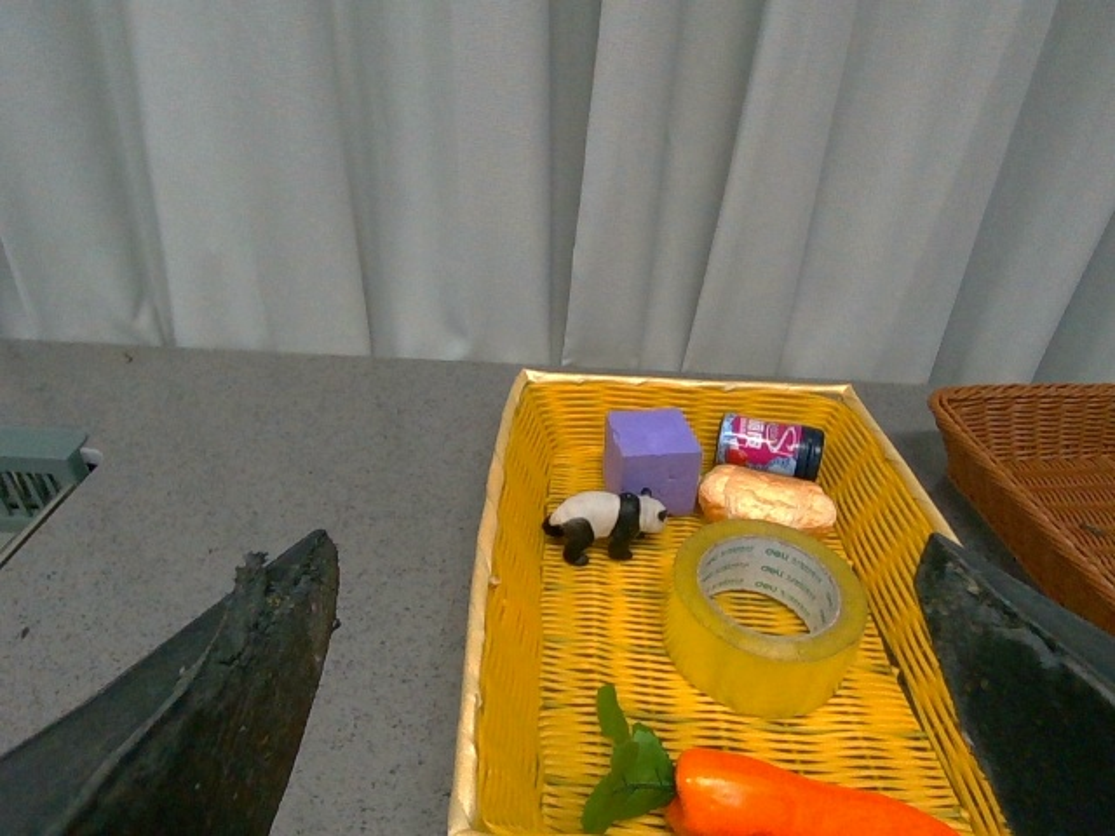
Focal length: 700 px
When you look at this photo, can you tell me which of the two, the tape or the brown basket at 1032,444, is positioned farther away from the camera that took it? The brown basket is further away.
Would you mind estimating how wide the tape is in inches? Around 4.1 inches across.
